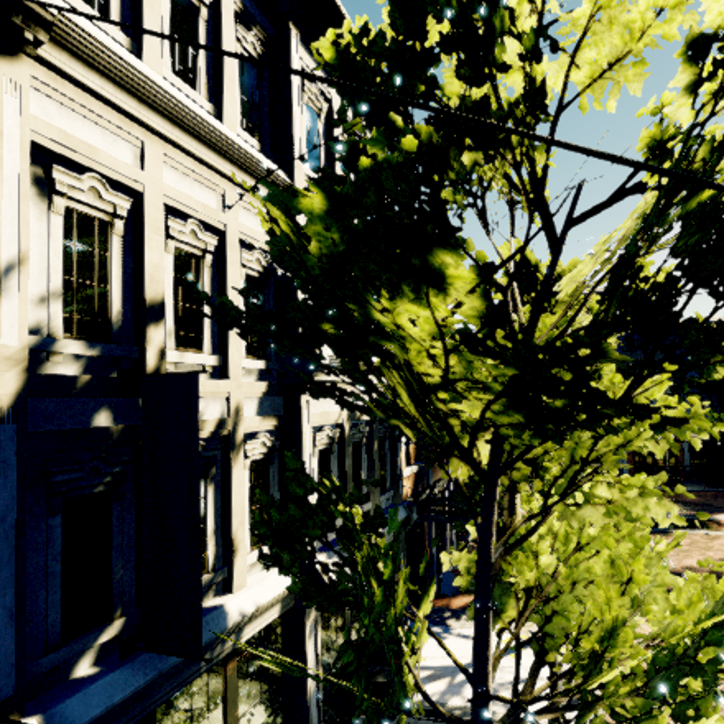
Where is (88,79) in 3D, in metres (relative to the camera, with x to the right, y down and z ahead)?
(-2.90, -2.98, 5.59)

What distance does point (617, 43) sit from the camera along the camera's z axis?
4597 mm

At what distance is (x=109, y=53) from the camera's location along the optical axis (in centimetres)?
569

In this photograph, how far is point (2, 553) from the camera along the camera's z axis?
4.52 m

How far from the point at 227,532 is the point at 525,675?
864 centimetres

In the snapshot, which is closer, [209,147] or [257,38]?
[209,147]

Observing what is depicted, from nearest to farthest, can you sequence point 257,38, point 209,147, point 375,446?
point 209,147
point 257,38
point 375,446

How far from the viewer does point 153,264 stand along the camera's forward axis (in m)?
6.39

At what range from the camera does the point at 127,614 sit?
5867mm

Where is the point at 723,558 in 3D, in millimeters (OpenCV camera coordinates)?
(13871, 7553, 20107)

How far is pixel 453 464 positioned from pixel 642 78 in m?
4.53

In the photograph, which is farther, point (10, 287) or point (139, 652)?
point (139, 652)

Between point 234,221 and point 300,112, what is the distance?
3.04 metres

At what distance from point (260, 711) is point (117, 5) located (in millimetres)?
9916

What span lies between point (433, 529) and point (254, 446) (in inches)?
431

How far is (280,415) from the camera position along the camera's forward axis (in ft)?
29.2

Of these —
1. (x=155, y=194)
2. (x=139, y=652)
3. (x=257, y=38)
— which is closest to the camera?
(x=139, y=652)

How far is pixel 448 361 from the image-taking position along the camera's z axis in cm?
409

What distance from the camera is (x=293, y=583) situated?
6.66 metres

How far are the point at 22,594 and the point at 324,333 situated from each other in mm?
3518

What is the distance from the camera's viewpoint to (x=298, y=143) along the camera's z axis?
954 cm

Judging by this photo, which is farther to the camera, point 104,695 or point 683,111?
point 104,695

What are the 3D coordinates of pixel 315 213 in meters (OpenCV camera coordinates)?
(-0.30, -0.94, 3.34)
